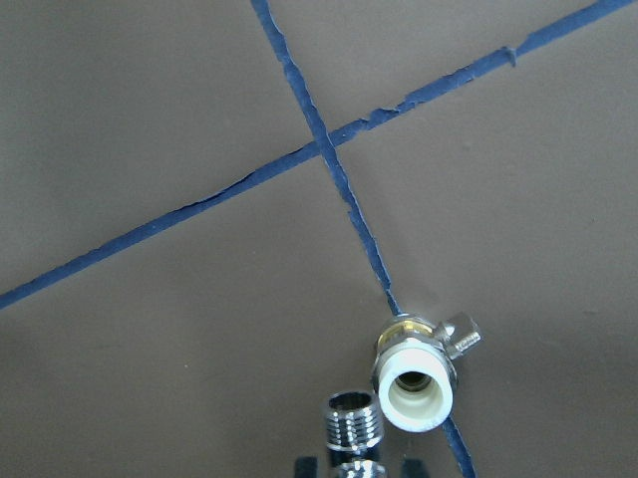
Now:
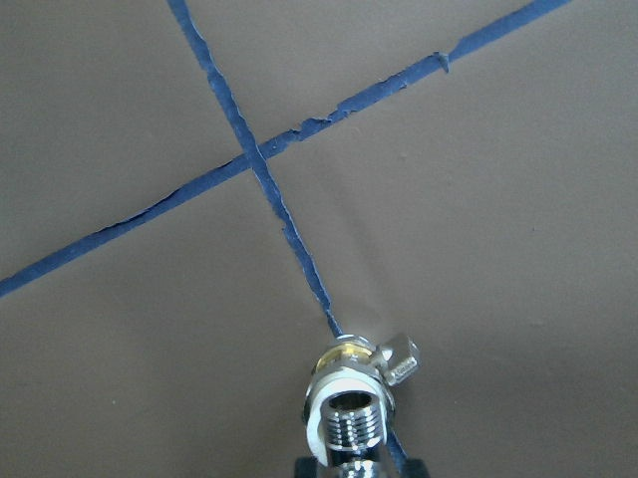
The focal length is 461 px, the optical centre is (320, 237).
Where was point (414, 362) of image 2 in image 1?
[477, 337]
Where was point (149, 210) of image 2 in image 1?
[224, 191]
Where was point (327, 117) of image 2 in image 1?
[395, 107]
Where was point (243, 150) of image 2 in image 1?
[314, 138]
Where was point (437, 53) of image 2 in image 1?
[505, 47]
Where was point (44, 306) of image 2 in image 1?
[126, 276]
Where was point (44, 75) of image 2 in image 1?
[133, 64]
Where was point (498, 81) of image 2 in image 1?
[564, 75]
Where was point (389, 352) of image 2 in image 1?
[451, 328]
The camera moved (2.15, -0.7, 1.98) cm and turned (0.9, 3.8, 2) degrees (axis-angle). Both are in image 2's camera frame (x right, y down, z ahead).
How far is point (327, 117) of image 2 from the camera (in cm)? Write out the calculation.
In image 1: (395, 107)
Lens distortion: small
With the camera's turn undone = (395, 107) rotated by (-0.9, -3.8, -2) degrees = (359, 114)
Parallax in x = 359 - 327 = 32 px
Pixels from centre = 359 - 320 = 39 px
Depth = (focal length * move right - pixels from centre * move ahead) / parallax = (461 * 2.15 - 39 * 1.98) / 32 = (991.15 - 77.22) / 32 = 913.93 / 32 = 28.6 cm
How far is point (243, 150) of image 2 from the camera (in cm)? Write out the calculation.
In image 1: (314, 138)
Lens distortion: small
With the camera's turn undone = (314, 138) rotated by (-0.9, -3.8, -2) degrees = (280, 146)
Parallax in x = 280 - 243 = 37 px
Pixels from centre = 280 - 320 = -40 px
Depth = (focal length * move right - pixels from centre * move ahead) / parallax = (461 * 2.15 - (-40) * 1.98) / 37 = (991.15 - (-79.2)) / 37 = 1070.35 / 37 = 28.9 cm
